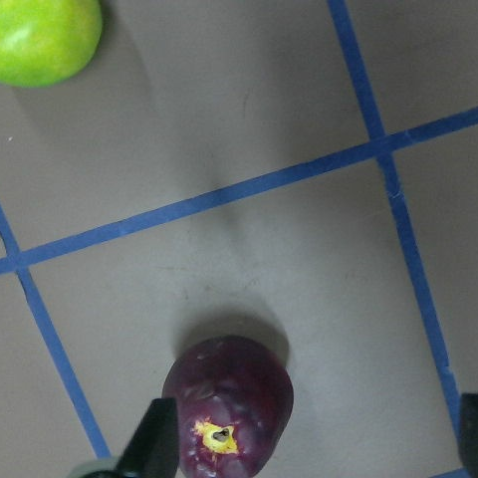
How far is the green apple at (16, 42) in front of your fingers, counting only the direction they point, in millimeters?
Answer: ~68 millimeters
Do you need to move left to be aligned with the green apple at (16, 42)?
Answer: yes
